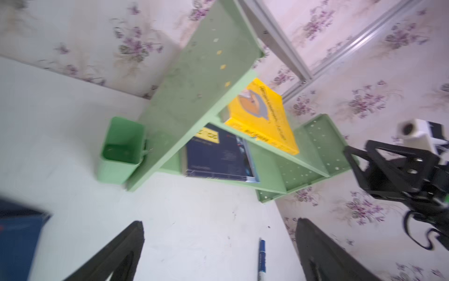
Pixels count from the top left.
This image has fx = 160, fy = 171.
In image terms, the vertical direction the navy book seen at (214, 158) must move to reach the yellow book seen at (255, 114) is up.
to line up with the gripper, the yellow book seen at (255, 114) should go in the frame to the left.
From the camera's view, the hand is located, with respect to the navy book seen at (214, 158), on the right.
